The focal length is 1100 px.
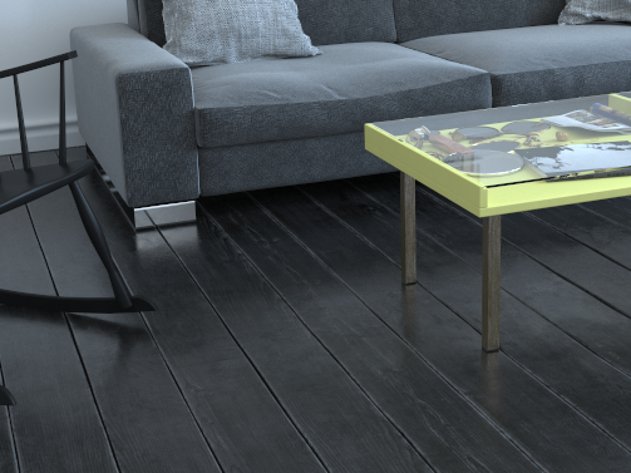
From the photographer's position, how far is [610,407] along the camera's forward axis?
2.18m

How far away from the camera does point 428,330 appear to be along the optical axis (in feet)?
8.31

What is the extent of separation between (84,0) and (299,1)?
0.84 metres

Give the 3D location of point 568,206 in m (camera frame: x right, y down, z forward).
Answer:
(0.75, -0.09, 3.35)

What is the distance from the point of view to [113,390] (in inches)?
90.2

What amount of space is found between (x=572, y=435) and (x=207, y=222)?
1.53 metres

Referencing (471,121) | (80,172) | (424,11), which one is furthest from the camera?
(471,121)

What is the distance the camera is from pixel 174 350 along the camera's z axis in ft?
8.09

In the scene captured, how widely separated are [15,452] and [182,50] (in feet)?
5.96

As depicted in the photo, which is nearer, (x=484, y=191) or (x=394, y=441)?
(x=394, y=441)

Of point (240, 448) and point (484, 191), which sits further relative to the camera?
point (484, 191)

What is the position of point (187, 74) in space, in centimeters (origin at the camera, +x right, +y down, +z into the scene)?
(-37, -47, 316)

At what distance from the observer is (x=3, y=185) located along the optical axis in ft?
8.00

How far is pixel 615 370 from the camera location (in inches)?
91.4

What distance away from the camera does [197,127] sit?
320 cm

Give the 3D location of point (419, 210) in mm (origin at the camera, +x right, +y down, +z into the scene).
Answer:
(313, -81, 3370)

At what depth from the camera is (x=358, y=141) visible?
340cm

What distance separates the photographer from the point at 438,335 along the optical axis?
2507 millimetres

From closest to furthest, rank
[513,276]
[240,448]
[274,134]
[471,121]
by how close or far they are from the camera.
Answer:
[240,448] → [513,276] → [274,134] → [471,121]

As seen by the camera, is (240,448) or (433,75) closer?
(240,448)

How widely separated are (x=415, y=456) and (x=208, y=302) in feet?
2.82

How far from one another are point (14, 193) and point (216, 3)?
4.93ft

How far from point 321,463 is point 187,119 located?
1.45 metres
